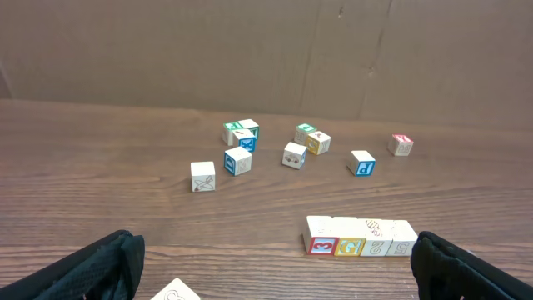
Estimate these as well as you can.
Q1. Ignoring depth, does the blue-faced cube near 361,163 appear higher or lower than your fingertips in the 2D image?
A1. Higher

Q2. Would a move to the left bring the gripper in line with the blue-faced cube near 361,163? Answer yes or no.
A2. No

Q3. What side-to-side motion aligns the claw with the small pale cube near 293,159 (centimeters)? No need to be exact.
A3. 4 cm to the right

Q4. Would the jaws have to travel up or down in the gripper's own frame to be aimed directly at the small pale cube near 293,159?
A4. Down

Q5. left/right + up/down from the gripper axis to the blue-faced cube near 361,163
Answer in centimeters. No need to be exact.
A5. 15 cm to the right, then 14 cm down

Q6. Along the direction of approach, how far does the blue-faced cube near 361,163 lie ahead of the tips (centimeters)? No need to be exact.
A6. 31 cm

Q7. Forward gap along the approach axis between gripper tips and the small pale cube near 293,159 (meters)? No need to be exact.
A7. 0.32 m

